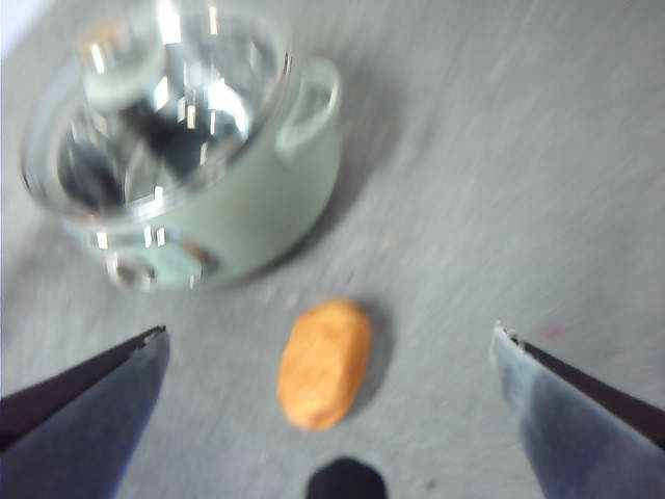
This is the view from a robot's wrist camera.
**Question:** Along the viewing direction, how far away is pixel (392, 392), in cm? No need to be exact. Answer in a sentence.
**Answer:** Looking through the camera, pixel (392, 392) is about 34 centimeters away.

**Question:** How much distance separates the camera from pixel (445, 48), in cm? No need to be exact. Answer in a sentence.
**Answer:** The distance from the camera to pixel (445, 48) is 49 centimeters.

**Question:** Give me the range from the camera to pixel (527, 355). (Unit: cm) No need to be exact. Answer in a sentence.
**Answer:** The distance from the camera to pixel (527, 355) is 12 centimeters.

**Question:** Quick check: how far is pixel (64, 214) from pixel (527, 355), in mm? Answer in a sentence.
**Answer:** The actual distance between pixel (64, 214) and pixel (527, 355) is close to 349 millimeters.

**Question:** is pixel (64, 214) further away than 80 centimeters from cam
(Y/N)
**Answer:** N

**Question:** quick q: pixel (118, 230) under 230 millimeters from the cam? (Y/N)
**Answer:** N

